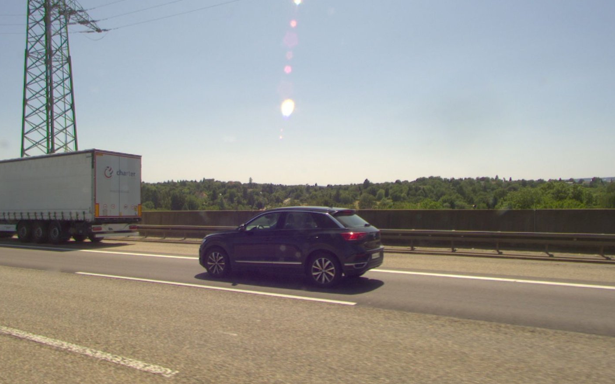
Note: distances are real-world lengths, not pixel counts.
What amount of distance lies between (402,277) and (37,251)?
1315cm

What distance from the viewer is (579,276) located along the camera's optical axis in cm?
1020

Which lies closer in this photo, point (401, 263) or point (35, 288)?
point (35, 288)

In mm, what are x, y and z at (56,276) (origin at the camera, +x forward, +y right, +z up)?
(9324, -5754, -1873)

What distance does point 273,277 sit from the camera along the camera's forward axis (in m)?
9.58

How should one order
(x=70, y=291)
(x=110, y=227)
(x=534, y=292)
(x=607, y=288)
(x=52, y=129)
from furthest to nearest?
(x=52, y=129) → (x=110, y=227) → (x=607, y=288) → (x=534, y=292) → (x=70, y=291)

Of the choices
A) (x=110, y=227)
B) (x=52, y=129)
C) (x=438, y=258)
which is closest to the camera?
(x=438, y=258)

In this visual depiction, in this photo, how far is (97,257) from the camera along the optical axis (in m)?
13.5

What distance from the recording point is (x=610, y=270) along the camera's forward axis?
451 inches

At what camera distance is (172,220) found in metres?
21.7

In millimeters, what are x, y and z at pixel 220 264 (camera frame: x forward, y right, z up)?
(9375, -1955, -1566)

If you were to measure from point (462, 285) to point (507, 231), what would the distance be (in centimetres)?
717

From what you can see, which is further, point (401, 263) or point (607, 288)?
point (401, 263)

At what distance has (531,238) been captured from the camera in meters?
13.6

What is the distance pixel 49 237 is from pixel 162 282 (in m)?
13.5

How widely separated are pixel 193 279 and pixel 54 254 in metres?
7.87

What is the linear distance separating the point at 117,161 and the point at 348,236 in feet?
43.5

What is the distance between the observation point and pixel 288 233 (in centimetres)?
859

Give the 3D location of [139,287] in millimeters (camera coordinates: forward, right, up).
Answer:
(8167, -3316, -1808)

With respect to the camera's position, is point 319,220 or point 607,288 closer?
point 319,220

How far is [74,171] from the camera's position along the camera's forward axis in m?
17.9

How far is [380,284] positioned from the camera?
8761 millimetres

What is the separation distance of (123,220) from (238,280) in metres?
11.2
